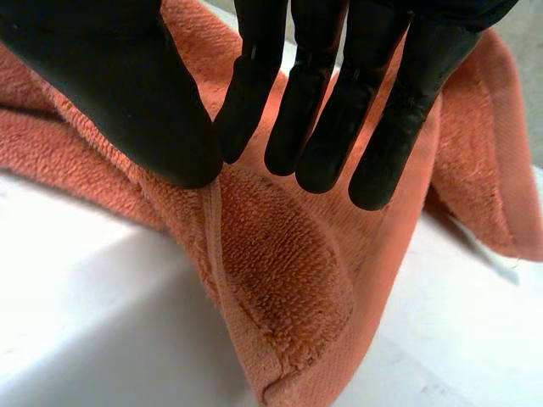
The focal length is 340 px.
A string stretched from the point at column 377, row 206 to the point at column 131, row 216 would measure 94 millimeters.
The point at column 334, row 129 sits 122 millimeters from the camera.
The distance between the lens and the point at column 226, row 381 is 98 millimeters.
